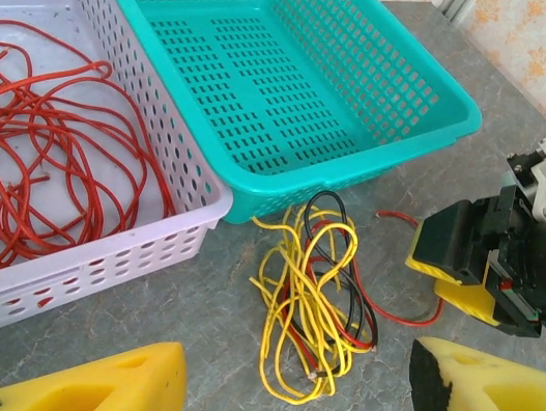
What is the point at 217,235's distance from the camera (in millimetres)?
329

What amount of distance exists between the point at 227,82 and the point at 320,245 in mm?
201

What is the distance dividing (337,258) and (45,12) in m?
0.37

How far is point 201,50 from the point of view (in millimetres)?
452

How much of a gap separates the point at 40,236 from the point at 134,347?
0.322 ft

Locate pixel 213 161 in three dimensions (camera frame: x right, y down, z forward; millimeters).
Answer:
(-33, -25, 233)

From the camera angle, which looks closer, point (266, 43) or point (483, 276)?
point (483, 276)

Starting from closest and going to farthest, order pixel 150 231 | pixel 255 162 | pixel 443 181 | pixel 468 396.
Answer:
pixel 468 396, pixel 150 231, pixel 255 162, pixel 443 181

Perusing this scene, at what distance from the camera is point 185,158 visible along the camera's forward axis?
0.28m

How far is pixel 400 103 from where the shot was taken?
0.40 m

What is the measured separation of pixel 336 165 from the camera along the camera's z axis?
0.26 m

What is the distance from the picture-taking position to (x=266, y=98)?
435 millimetres

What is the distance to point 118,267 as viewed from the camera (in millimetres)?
253

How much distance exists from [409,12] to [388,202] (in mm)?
438

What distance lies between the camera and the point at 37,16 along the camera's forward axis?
40.3 cm

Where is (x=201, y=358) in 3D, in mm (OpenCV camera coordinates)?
(-47, 102, 272)

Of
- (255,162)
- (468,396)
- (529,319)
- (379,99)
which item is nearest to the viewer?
(468,396)

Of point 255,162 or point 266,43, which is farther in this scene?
point 266,43

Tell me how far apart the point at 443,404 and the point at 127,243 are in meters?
0.18

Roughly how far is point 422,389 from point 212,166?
6.80 inches

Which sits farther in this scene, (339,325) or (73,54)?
(73,54)

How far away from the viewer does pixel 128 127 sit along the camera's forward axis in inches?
14.03

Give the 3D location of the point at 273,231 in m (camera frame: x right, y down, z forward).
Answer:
(0.000, 0.022, 0.346)
